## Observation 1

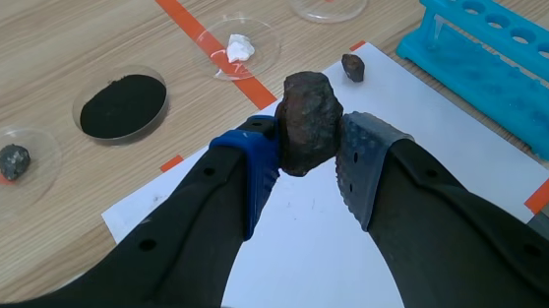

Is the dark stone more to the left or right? Left.
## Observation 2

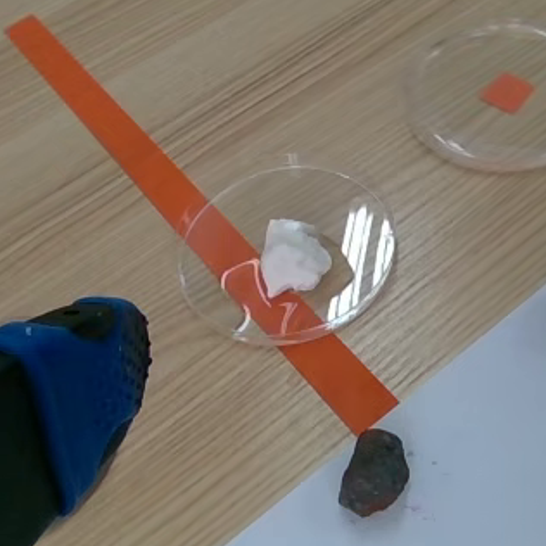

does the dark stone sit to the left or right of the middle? Right.
